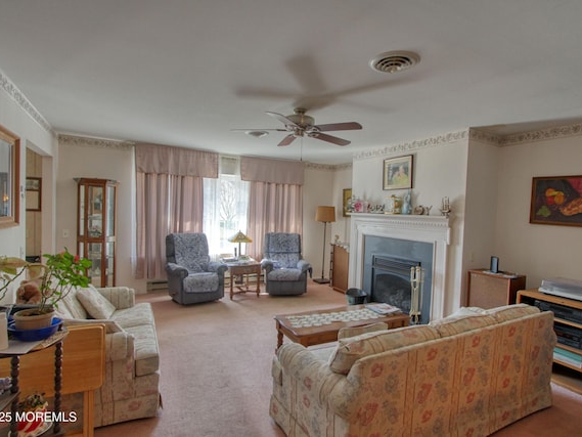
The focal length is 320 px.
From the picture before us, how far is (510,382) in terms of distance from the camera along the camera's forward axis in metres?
2.15

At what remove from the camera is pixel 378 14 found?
1.55 meters

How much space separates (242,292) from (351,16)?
4.63 metres

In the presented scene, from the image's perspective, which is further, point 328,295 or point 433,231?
point 328,295

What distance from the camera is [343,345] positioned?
1665mm

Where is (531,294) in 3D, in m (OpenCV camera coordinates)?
(2.24, 0.70, 2.93)

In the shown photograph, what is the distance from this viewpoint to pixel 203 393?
100 inches

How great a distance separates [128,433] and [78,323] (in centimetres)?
78

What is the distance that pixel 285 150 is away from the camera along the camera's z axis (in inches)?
213

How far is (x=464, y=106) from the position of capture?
2835 millimetres

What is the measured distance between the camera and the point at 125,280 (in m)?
5.21

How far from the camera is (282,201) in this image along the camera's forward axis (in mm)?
6321

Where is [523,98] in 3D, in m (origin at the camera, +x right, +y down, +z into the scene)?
(1.89, -0.98, 2.57)

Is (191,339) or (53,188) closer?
(191,339)

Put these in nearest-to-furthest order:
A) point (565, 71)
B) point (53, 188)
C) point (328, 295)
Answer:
point (565, 71)
point (53, 188)
point (328, 295)

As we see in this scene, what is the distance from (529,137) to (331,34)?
120 inches

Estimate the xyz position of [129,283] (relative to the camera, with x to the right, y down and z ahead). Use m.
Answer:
(-2.57, 1.04, 5.24)

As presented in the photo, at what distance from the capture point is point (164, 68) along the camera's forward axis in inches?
89.1

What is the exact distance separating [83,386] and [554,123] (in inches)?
179

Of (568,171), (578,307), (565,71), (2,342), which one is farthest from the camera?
(568,171)

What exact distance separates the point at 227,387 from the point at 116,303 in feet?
5.19

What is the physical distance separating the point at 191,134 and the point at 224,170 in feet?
5.16

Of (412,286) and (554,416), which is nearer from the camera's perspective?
(554,416)
